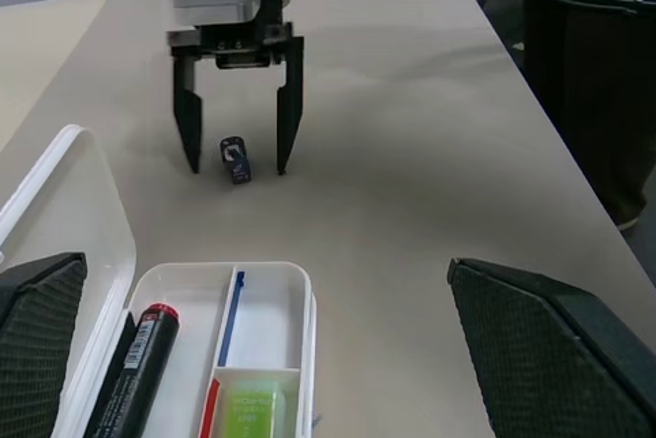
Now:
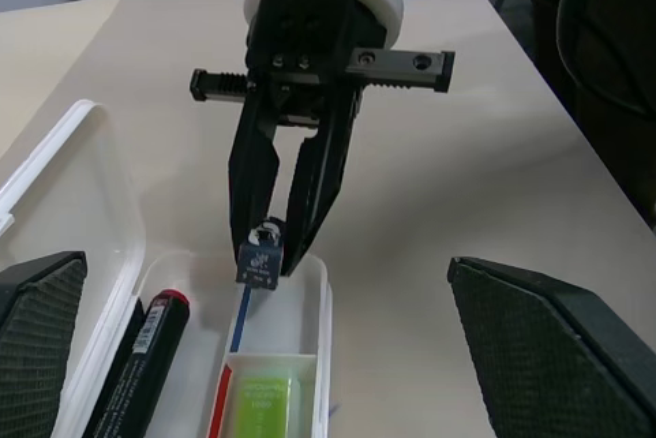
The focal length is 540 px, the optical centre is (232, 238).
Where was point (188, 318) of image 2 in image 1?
[178, 330]
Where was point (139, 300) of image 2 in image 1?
[130, 314]
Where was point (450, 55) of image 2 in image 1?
moved
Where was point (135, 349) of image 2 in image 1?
[127, 365]
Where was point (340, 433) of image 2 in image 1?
out of view
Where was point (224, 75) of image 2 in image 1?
moved
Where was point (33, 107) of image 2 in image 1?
[23, 110]
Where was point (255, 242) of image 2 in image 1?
moved
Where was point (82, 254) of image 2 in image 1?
on the gripper
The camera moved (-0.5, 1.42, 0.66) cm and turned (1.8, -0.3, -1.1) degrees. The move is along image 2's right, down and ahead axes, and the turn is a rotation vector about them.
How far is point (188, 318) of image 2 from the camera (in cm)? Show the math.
Match in image 1: (178, 330)
Lens distortion: small
With the camera's turn undone = (178, 330) rotated by (-1.8, 0.3, 1.1) degrees = (179, 346)
Parallax in y = 346 - 318 = 28 px
Pixels from centre = 346 - 238 = 108 px
Depth = (focal length * move down - pixels from centre * move ahead) / parallax = (540 * 1.42 - 108 * 0.66) / 28 = (766.8 - 71.28) / 28 = 695.52 / 28 = 24.8 cm
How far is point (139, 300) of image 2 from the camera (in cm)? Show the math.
Match in image 1: (130, 314)
Lens distortion: small
With the camera's turn undone = (130, 314) rotated by (-1.8, 0.3, 1.1) degrees = (131, 329)
Parallax in y = 329 - 300 = 29 px
Pixels from centre = 329 - 238 = 91 px
Depth = (focal length * move down - pixels from centre * move ahead) / parallax = (540 * 1.42 - 91 * 0.66) / 29 = (766.8 - 60.06) / 29 = 706.74 / 29 = 24.4 cm
